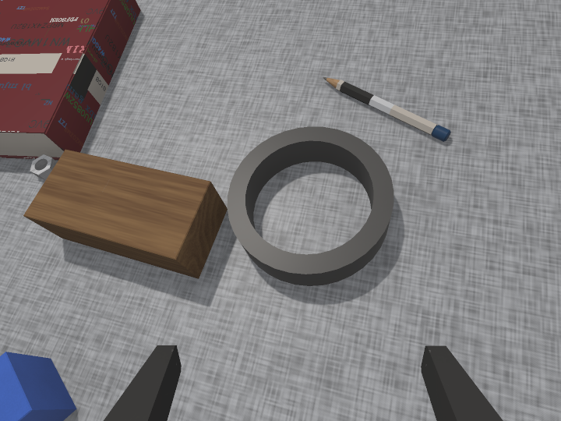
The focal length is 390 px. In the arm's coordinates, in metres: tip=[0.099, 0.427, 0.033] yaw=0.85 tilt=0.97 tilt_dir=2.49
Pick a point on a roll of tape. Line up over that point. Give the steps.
Roll of tape: at (299, 152)
Spot straight below the gripper: (316, 373)
Offset right in the picture ≈ -0.006 m
Offset up in the picture ≈ 0.134 m
Picture right, in the arm's axes = (cos(yaw), sin(yaw)) = (cos(0.85), sin(0.85)) = (0.660, 0.751)
Picture up, in the arm's axes = (-sin(yaw), cos(yaw)) = (-0.751, 0.660)
Move = offset right × picture right + offset up × picture up = -0.006 × (0.660, 0.751) + 0.134 × (-0.751, 0.660) = (-0.105, 0.084) m
New position = tip + move = (0.099, 0.427) + (-0.105, 0.084) = (-0.006, 0.511) m
Length of the move = √((-0.105)² + 0.084²) = 0.134 m
Already lined up (within 0.02 m)? 0.134 ≥ 0.02, so no
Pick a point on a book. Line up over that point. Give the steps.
Book: at (57, 70)
Spot straight below the gripper: (316, 373)
Offset right in the picture ≈ -0.188 m
Offset up in the picture ≈ 0.211 m
Picture right, in the arm's axes = (cos(yaw), sin(yaw)) = (cos(0.85), sin(0.85)) = (0.660, 0.751)
Picture up, in the arm's axes = (-sin(yaw), cos(yaw)) = (-0.751, 0.660)
Move = offset right × picture right + offset up × picture up = -0.188 × (0.660, 0.751) + 0.211 × (-0.751, 0.660) = (-0.283, -0.002) m
New position = tip + move = (0.099, 0.427) + (-0.283, -0.002) = (-0.184, 0.425) m
Length of the move = √((-0.283)² + (-0.002)²) = 0.283 m
Already lined up (within 0.02 m)? 0.283 ≥ 0.02, so no
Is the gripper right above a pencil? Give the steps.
Pencil: at (391, 109)
Spot straight below the gripper: (316, 373)
Offset right in the picture ≈ 0.057 m
Offset up in the picture ≈ 0.167 m
Picture right, in the arm's axes = (cos(yaw), sin(yaw)) = (cos(0.85), sin(0.85)) = (0.660, 0.751)
Picture up, in the arm's axes = (-sin(yaw), cos(yaw)) = (-0.751, 0.660)
Move = offset right × picture right + offset up × picture up = 0.057 × (0.660, 0.751) + 0.167 × (-0.751, 0.660) = (-0.088, 0.153) m
New position = tip + move = (0.099, 0.427) + (-0.088, 0.153) = (0.011, 0.580) m
Length of the move = √((-0.088)² + 0.153²) = 0.177 m
Lined up (within 0.02 m)? 0.177 ≥ 0.02, so no
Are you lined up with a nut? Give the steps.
Nut: at (43, 166)
Spot straight below the gripper: (316, 373)
Offset right in the picture ≈ -0.207 m
Offset up in the picture ≈ 0.147 m
Picture right, in the arm's axes = (cos(yaw), sin(yaw)) = (cos(0.85), sin(0.85)) = (0.660, 0.751)
Picture up, in the arm's axes = (-sin(yaw), cos(yaw)) = (-0.751, 0.660)
Move = offset right × picture right + offset up × picture up = -0.207 × (0.660, 0.751) + 0.147 × (-0.751, 0.660) = (-0.247, -0.058) m
New position = tip + move = (0.099, 0.427) + (-0.247, -0.058) = (-0.148, 0.369) m
Length of the move = √((-0.247)² + (-0.058)²) = 0.254 m
Lined up (within 0.02 m)? 0.254 ≥ 0.02, so no
